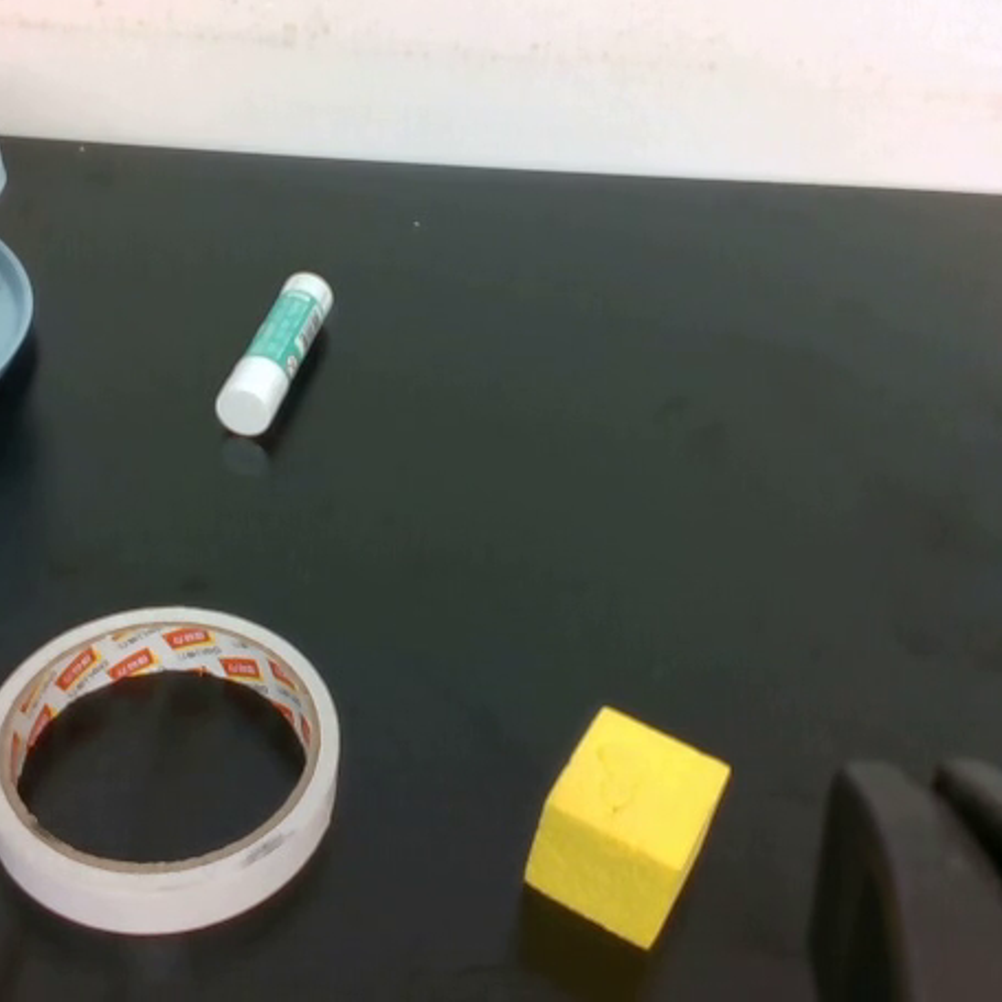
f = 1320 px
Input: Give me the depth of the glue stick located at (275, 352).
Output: 48 cm
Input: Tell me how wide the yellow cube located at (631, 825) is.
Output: 4 cm
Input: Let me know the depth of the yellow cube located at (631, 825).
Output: 31 cm
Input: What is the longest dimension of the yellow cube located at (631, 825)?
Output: 5 cm
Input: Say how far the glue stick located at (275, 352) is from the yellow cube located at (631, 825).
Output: 23 cm
